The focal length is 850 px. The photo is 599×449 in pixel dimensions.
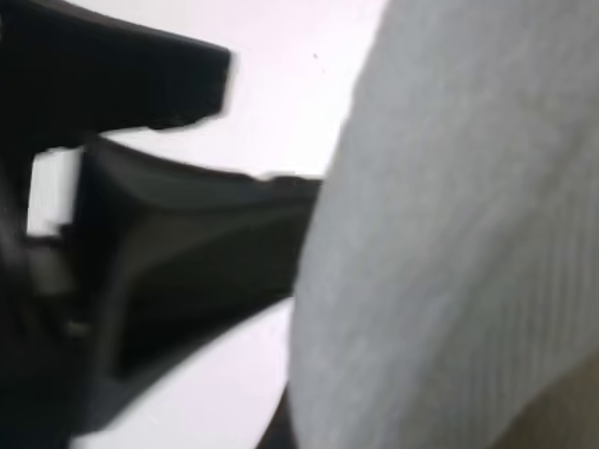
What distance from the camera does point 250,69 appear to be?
1.226ft

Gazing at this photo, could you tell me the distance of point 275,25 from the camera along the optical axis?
35.7cm

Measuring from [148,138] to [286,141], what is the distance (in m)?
0.12

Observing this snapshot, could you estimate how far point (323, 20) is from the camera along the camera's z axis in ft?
1.08

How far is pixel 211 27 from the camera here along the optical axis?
1.320 ft

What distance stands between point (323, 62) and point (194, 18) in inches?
4.40

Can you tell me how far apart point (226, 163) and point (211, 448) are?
132mm

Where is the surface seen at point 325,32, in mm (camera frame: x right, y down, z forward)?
(10, -75, 329)

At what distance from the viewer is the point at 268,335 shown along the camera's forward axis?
365 millimetres

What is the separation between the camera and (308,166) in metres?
0.34

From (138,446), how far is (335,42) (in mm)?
257

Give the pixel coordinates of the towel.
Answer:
(563, 159)

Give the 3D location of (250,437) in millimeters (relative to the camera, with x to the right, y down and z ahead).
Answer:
(-21, 92, 377)

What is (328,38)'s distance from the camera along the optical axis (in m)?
0.33

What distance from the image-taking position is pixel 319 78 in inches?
13.03
